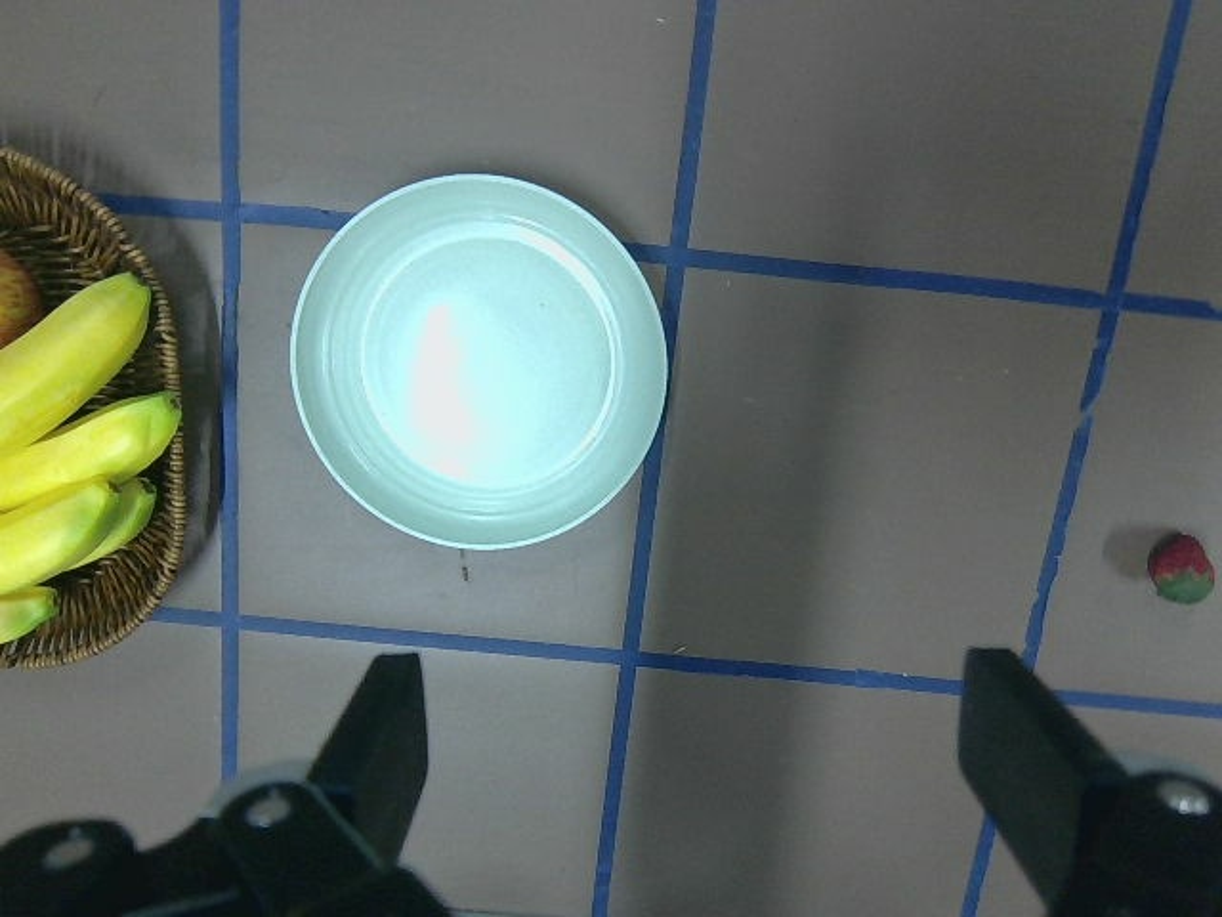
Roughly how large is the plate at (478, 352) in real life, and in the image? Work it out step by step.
Real span ≈ 19.4 cm
Edge pixels: (291, 361), (665, 361)
Apparent span = 665 - 291 = 374 px
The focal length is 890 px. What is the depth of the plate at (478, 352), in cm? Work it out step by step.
Depth = focal length · real span / apparent span = 890 · 19.4 / 374 = 46.2 cm
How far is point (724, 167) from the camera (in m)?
0.463
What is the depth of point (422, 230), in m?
0.458
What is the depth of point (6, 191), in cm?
44.3
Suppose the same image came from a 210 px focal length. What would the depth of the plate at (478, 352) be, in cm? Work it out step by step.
Depth = focal length · real span / apparent span = 210 · 19.4 / 374 = 10.9 cm
